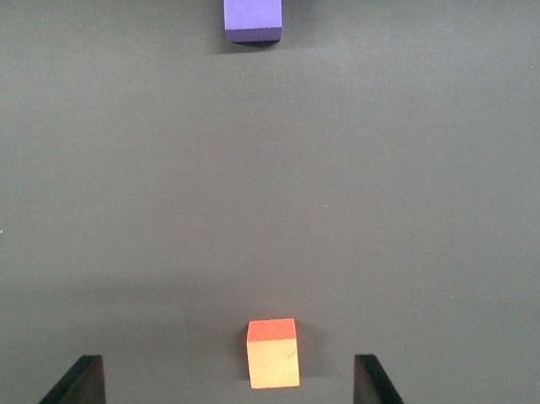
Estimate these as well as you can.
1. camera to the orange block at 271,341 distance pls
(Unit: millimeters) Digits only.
515
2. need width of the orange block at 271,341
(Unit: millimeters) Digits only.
59
